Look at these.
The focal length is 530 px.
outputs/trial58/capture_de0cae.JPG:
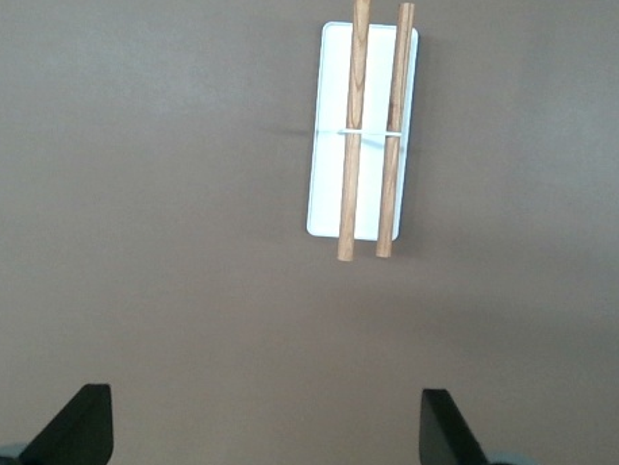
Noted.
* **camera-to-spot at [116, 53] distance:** 0.589 m
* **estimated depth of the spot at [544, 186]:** 0.603 m
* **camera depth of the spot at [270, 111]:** 0.597 m
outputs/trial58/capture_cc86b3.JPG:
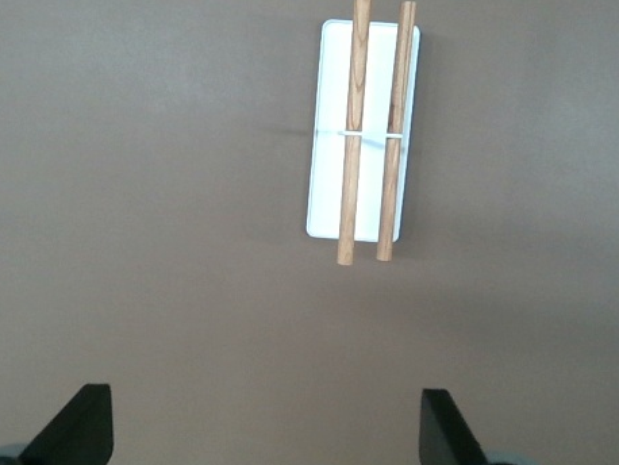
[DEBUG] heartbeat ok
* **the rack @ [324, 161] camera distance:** 0.587 m
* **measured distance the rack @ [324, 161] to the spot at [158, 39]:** 0.230 m
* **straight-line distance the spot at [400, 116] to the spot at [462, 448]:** 0.399 m
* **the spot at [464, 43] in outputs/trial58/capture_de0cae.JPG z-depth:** 0.579 m
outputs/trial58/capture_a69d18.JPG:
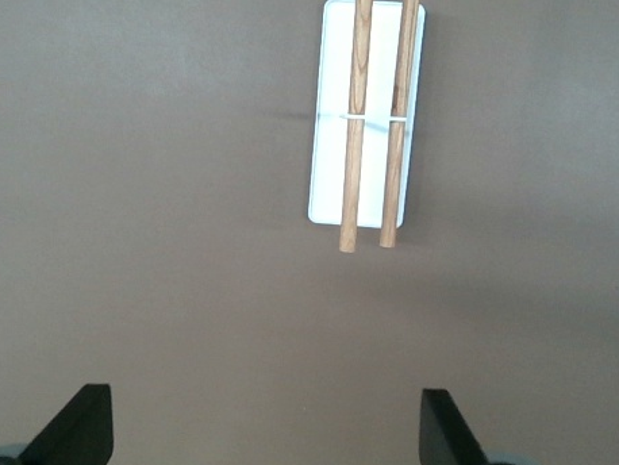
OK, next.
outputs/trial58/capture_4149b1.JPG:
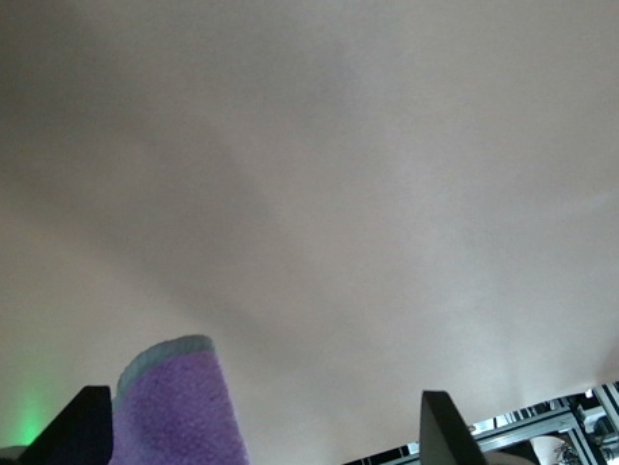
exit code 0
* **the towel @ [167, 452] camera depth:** 0.201 m
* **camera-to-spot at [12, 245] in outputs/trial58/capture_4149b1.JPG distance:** 0.357 m
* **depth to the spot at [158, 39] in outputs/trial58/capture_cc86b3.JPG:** 0.574 m
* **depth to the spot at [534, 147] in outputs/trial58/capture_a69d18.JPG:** 0.574 m
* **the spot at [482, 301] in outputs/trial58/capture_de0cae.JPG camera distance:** 0.627 m
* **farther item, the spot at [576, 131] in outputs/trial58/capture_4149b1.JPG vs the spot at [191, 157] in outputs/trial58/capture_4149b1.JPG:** the spot at [576, 131] in outputs/trial58/capture_4149b1.JPG
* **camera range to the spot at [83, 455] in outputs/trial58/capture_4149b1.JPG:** 0.131 m
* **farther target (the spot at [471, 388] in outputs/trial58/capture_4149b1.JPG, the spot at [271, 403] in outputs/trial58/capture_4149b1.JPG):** the spot at [471, 388] in outputs/trial58/capture_4149b1.JPG
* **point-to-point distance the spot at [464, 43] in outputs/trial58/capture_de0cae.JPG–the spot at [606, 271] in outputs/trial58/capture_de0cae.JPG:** 0.314 m
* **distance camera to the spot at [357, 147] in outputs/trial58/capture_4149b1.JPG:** 0.362 m
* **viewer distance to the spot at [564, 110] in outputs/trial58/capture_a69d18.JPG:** 0.564 m
